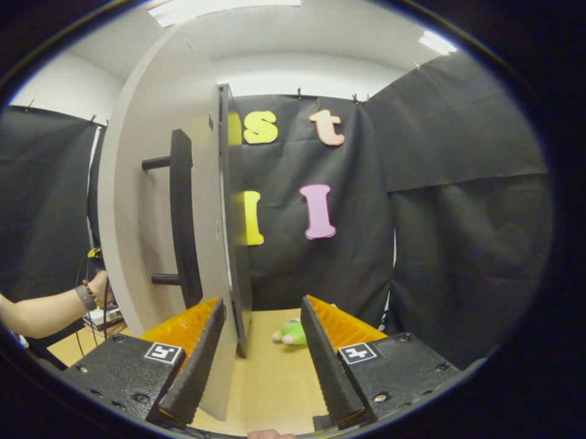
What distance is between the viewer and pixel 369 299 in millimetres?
891

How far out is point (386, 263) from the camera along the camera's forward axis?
89.8 cm

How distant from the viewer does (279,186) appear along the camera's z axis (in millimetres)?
766

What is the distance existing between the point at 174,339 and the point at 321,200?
0.76 metres

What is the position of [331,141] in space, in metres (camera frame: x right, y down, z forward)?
(0.186, -0.395, 0.813)

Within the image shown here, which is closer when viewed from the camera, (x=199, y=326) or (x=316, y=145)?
(x=199, y=326)

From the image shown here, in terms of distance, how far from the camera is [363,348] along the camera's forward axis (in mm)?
62

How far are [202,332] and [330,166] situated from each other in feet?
2.73

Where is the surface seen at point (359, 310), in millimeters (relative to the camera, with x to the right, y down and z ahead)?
(365, 528, 882)

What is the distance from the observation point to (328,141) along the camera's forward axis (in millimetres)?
810

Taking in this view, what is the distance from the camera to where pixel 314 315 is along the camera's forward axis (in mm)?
107

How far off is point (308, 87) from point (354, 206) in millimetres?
791

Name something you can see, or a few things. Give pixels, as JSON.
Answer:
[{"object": "swung-out cabinet door", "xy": [155, 201]}, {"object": "small green toy", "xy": [291, 332]}, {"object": "table", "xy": [271, 378]}]

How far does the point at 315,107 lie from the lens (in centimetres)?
81.0

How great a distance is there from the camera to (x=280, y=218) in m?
0.77

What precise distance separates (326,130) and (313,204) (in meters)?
0.40

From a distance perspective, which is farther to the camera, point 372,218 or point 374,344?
point 372,218
